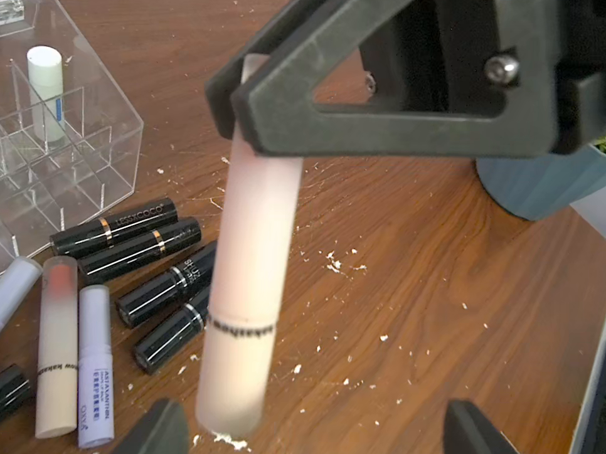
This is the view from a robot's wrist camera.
[request] The beige-pink tube: how far above or below the gripper axis, as the wrist camera sees it?
[reply] Up: 20 mm
[request] Left or right: which way must the jaws travel to line up with the beige-pink tube?
[reply] Left
[request] How far away from the viewer does the beige-pink tube sit?
[reply] 100 mm
